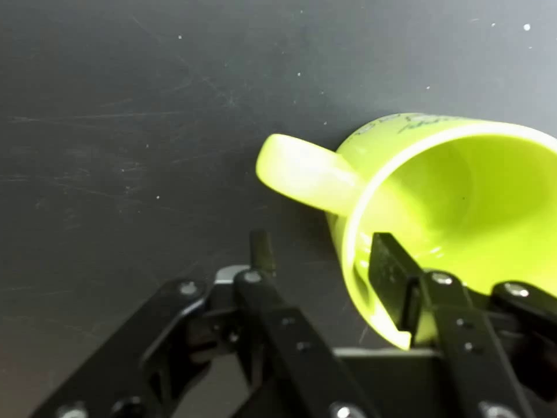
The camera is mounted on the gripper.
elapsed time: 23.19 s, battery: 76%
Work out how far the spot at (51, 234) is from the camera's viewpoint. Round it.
25cm
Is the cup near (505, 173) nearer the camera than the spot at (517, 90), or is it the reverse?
the cup near (505, 173)
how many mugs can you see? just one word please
one
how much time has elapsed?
23.19 seconds have elapsed.
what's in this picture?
a bright yellow-green mug sits on a scratched dark surface, with a black robot gripper reaching in from the bottom.
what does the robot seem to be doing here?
it looks like it's grasping or about to grasp the mug by its rim.
